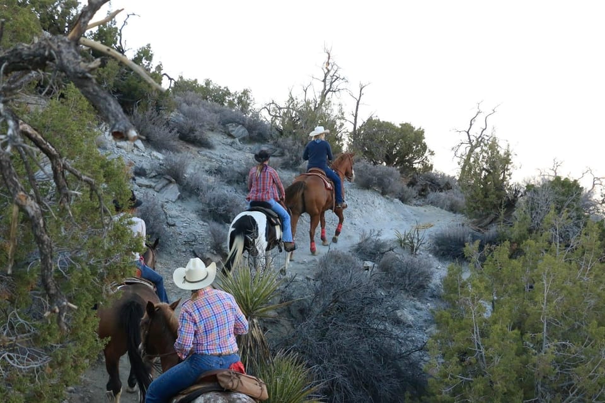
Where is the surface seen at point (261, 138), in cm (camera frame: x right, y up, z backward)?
(-162, 252, -2223)

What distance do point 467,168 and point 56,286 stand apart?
649 inches

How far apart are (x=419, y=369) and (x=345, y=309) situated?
4.92 feet

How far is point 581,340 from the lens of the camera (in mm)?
7250

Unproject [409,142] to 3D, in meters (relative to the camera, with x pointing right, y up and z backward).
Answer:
(4.99, 2.74, -25.97)

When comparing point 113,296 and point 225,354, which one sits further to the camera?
point 113,296

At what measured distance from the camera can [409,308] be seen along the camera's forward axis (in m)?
11.4

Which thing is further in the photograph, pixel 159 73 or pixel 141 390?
pixel 159 73

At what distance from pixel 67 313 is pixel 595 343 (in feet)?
20.2

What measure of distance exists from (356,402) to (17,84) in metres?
6.40

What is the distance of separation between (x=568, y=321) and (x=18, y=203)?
6.79m

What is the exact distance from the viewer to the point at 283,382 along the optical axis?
689 centimetres

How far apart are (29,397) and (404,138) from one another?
73.5 ft

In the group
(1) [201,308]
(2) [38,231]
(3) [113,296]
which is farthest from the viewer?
(3) [113,296]

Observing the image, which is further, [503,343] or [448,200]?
[448,200]

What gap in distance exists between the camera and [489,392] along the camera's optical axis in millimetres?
6875

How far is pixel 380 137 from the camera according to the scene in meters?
25.5

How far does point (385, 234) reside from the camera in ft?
56.2

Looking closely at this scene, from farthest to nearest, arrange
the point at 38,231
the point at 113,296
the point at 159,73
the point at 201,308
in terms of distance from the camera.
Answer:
the point at 159,73
the point at 113,296
the point at 201,308
the point at 38,231

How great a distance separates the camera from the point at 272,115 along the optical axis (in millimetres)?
22750

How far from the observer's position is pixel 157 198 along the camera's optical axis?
13.5 meters

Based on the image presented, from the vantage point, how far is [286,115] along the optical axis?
22188 millimetres

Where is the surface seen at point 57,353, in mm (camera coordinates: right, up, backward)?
(-2417, -1500, -5492)
